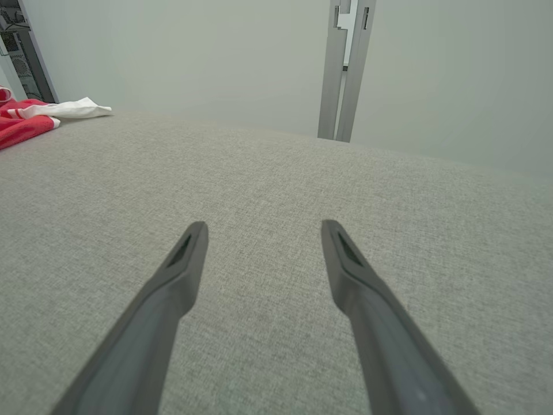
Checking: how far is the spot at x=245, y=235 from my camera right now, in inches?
7.7 in
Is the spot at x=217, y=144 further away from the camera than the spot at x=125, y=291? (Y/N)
Y
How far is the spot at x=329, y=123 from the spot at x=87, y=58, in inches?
30.4 in
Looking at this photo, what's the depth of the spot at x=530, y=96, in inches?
19.6 in
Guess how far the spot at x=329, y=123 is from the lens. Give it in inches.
26.0 in
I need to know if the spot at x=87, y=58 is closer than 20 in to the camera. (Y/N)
N
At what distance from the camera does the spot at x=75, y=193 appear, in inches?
9.3 in
